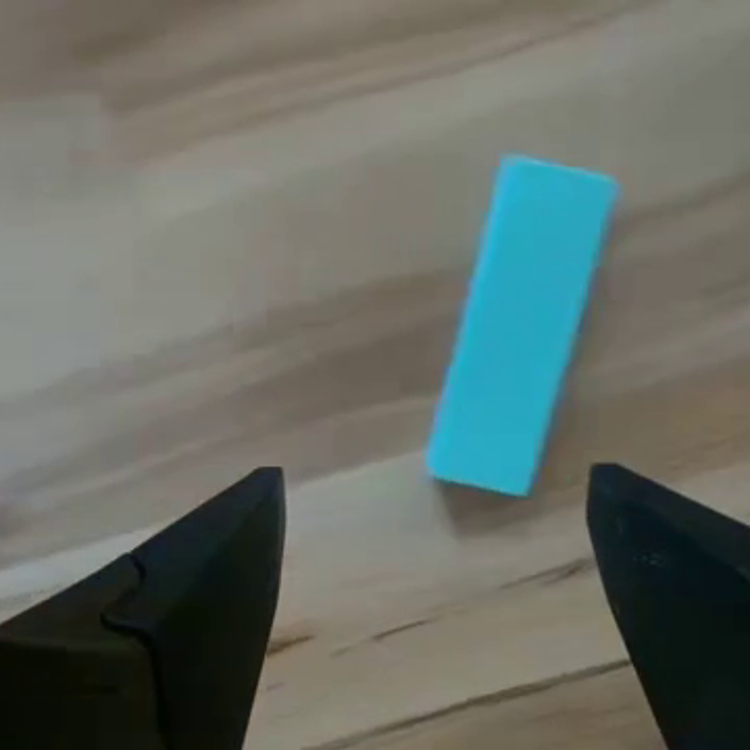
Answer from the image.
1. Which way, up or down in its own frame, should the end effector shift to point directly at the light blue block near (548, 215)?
up
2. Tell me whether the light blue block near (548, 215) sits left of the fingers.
no
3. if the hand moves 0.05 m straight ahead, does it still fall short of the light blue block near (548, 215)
yes
